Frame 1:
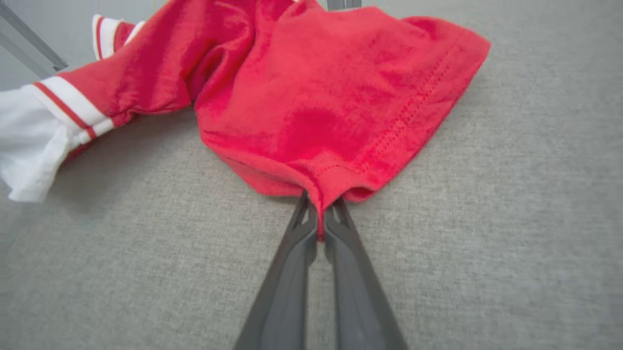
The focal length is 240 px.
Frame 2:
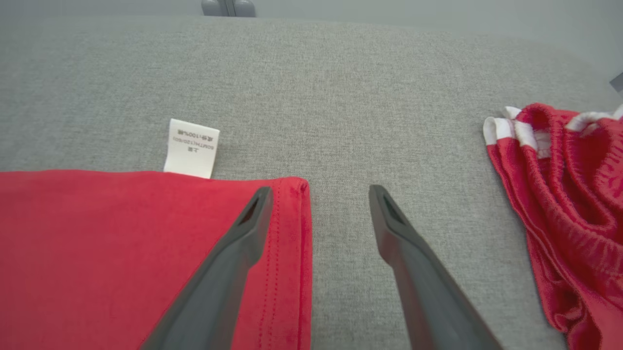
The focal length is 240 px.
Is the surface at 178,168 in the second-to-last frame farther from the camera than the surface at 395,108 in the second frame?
no
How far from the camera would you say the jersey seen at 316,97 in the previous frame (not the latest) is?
124 millimetres
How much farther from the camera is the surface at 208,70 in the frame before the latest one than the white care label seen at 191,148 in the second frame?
28 millimetres
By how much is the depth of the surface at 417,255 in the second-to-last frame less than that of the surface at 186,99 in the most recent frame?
75 millimetres
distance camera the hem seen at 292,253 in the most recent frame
129 millimetres
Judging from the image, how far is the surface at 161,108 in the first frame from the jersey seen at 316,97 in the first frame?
110 millimetres
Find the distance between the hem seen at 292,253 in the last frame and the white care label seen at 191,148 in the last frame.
84 millimetres
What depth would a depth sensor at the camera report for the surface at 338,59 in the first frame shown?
126 millimetres
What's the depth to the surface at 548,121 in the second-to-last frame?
123 millimetres
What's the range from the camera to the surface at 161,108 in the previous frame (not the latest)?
160 millimetres
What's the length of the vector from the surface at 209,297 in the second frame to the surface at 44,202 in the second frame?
150 millimetres
